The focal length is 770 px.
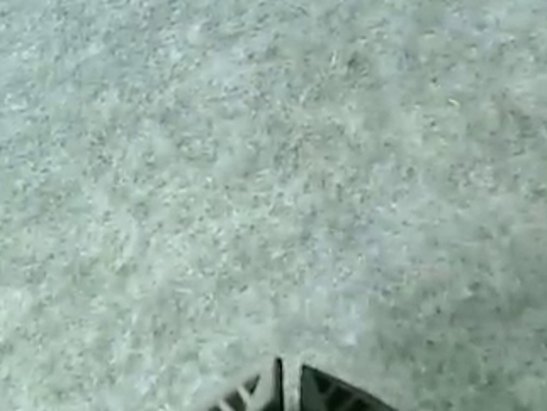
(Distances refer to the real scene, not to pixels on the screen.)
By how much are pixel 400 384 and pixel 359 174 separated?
0.06m

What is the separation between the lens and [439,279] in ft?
0.56

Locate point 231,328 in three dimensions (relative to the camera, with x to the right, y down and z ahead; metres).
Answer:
(-0.010, 0.030, 0.190)

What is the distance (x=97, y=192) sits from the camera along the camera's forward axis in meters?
0.23

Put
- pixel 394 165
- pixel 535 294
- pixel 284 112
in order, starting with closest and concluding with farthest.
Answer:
pixel 535 294, pixel 394 165, pixel 284 112

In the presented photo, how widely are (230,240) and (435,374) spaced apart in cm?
6.6

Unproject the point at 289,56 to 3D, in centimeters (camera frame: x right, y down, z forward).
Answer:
(0.5, -4.1, 21.7)

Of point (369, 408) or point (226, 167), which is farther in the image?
point (226, 167)

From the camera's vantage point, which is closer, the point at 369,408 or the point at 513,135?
the point at 369,408

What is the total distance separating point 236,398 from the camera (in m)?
0.12

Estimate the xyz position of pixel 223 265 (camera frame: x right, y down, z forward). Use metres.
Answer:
(-0.013, 0.016, 0.199)

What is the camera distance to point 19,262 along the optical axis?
0.23m

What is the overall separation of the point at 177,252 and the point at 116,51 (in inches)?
2.92

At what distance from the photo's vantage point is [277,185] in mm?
202

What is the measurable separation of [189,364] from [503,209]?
0.09m

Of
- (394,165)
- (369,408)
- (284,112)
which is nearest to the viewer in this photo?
(369,408)

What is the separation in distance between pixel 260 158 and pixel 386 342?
0.209 feet

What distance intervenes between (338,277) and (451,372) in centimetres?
3.6

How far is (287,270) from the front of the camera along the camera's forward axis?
0.624 ft

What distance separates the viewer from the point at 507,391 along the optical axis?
0.511 ft

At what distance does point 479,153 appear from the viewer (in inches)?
7.11

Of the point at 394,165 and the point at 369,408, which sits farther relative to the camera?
the point at 394,165

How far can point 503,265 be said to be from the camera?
16.7 centimetres
